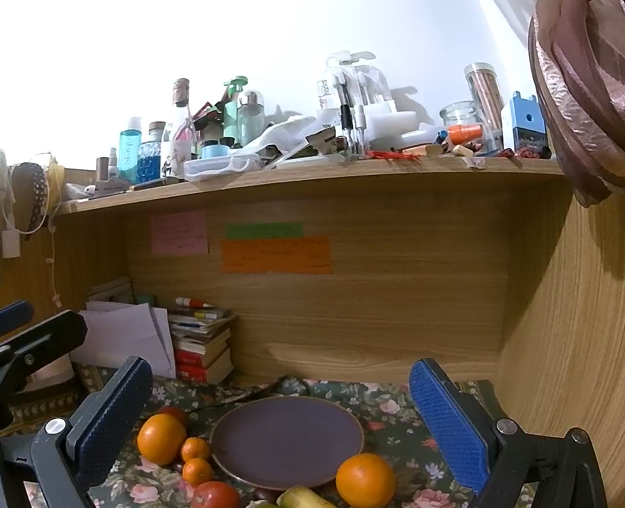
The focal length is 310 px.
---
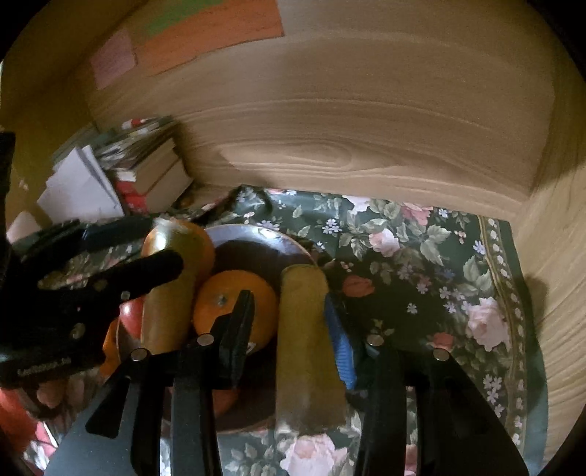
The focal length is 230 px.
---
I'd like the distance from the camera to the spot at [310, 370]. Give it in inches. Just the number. 3.8
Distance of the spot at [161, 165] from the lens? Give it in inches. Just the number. 11.6
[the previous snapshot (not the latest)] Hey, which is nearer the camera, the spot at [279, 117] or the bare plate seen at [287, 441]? bare plate seen at [287, 441]
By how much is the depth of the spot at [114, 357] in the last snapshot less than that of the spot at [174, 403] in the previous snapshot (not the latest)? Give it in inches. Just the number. 10.8
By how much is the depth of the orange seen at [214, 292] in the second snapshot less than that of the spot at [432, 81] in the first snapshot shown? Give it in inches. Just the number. 12.6
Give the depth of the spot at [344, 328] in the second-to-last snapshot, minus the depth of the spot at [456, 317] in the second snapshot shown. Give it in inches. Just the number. 15.0
